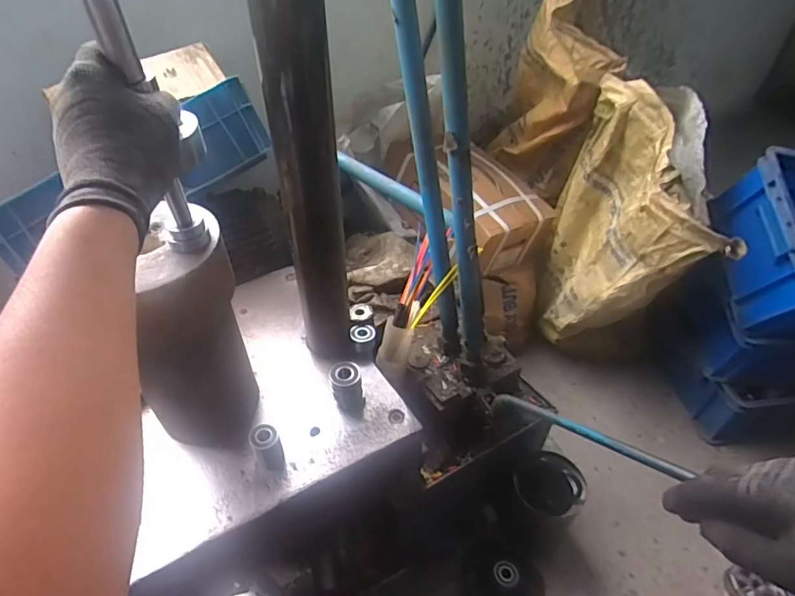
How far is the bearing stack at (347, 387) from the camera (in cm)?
62.4
